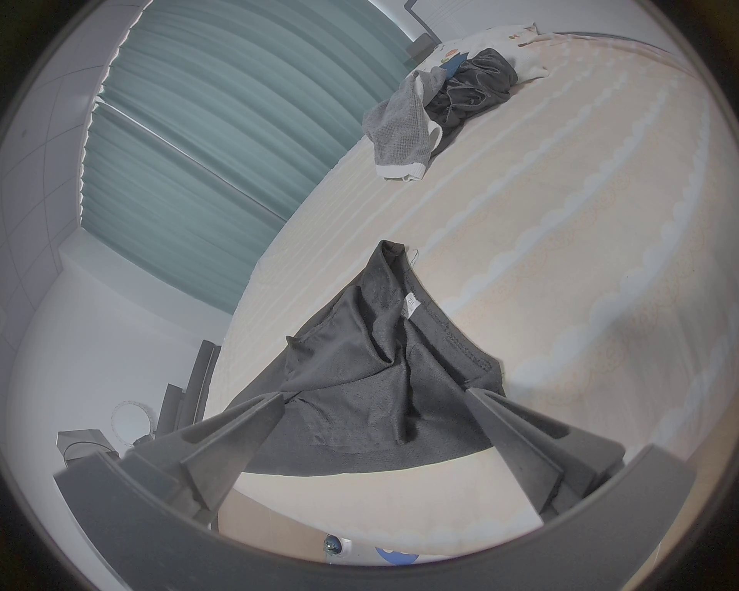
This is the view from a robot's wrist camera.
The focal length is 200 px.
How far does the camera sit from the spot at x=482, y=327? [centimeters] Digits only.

12.6

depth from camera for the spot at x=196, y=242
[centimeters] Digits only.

157.4

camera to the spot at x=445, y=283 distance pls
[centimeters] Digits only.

16.6

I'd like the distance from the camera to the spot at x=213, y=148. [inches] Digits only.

41.7

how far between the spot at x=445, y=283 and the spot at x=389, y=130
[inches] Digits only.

11.7

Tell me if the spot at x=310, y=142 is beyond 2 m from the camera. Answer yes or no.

No

